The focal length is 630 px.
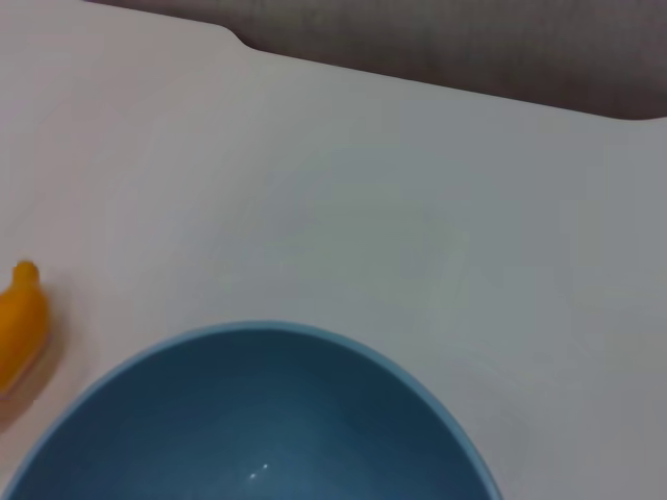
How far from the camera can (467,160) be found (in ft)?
1.410

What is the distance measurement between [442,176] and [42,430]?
281 mm

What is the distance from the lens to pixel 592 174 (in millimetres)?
408

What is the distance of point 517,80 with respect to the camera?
1.610ft

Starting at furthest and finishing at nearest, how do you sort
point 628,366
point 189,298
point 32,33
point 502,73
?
point 32,33 > point 502,73 > point 189,298 > point 628,366

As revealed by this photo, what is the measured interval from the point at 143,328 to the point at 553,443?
9.06 inches

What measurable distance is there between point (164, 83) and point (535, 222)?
1.073 ft

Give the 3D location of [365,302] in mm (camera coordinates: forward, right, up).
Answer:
(362, 14, -29)

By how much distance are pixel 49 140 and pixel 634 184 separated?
0.426 meters

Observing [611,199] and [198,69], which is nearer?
[611,199]

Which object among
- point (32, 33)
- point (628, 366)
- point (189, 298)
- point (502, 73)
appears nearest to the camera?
point (628, 366)

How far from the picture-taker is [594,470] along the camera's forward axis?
11.27 inches

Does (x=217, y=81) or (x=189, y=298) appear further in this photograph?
(x=217, y=81)

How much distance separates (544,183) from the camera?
0.408 metres

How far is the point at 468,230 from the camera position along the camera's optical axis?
1.276 ft

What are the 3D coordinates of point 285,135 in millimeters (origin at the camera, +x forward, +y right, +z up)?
(470, -41, 86)

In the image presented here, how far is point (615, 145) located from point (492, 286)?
147mm

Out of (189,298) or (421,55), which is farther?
(421,55)

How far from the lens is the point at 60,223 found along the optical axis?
43.6cm

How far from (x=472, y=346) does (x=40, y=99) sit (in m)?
0.422

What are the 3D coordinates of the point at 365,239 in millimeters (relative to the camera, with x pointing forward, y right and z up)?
(394, 15, 8)

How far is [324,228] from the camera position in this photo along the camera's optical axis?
1.326 feet

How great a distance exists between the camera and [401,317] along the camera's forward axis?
35.2 centimetres
